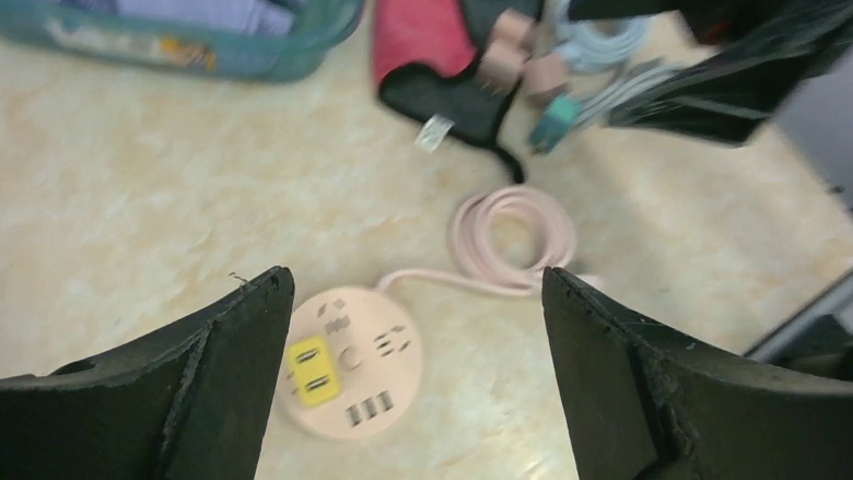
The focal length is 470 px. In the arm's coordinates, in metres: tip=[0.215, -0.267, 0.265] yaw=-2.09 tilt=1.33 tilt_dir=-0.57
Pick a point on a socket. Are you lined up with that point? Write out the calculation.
Socket: at (366, 363)
Going straight down, the gripper lands at: (356, 375)
Error right in the image ≈ 0.007 m
Error up in the image ≈ 0.008 m
Image right, in the arm's axes = (cos(yaw), sin(yaw)) = (cos(-2.09), sin(-2.09)) = (-0.496, -0.868)
Image up, in the arm's axes = (-sin(yaw), cos(yaw)) = (0.868, -0.496)
Move = error right × image right + error up × image up = 0.007 × (-0.496, -0.868) + 0.008 × (0.868, -0.496) = (0.003, -0.010) m
New position = tip + move = (0.215, -0.267) + (0.003, -0.010) = (0.218, -0.277) m
Distance to move = √(0.003² + (-0.010)²) = 0.010 m
Lined up (within 0.02 m)? 0.010 < 0.02, so yes
